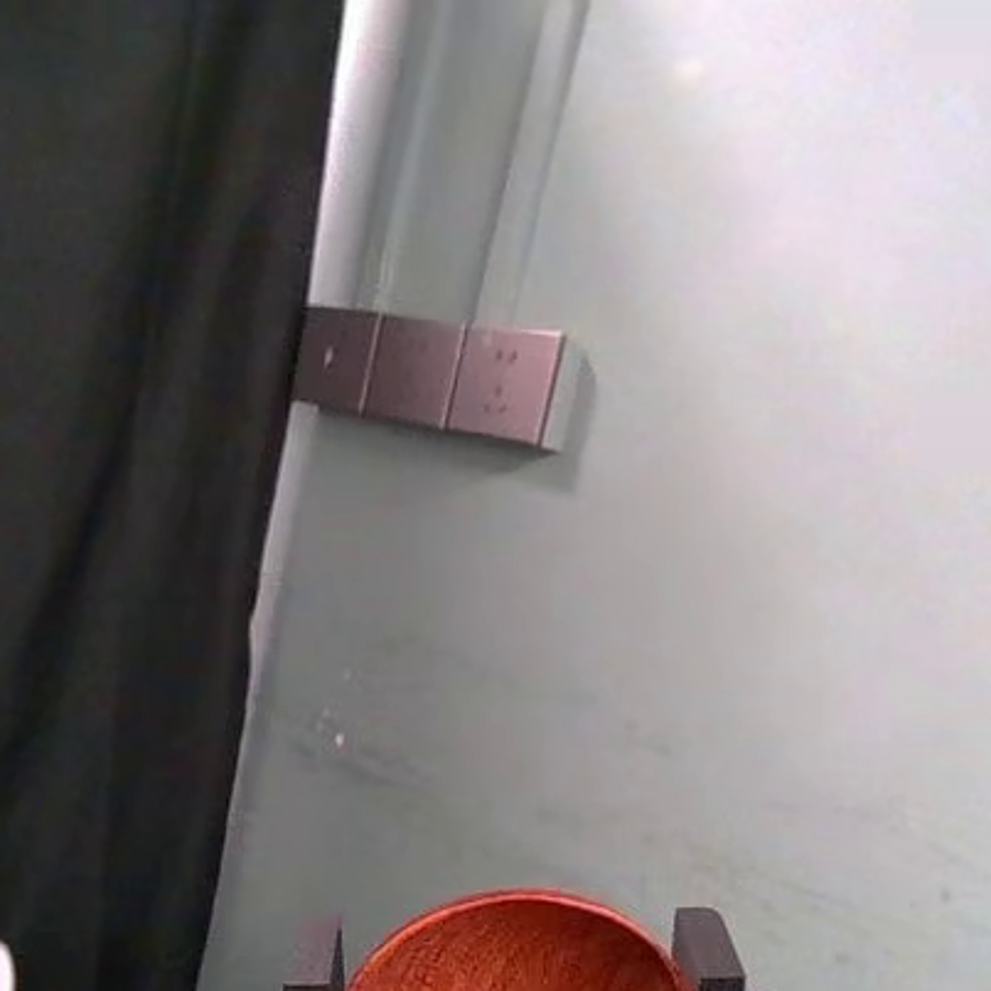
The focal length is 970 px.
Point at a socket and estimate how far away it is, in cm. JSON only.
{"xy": [419, 350], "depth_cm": 79.8}
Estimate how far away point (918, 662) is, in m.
0.627
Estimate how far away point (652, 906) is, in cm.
72.4
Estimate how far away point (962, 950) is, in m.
0.611
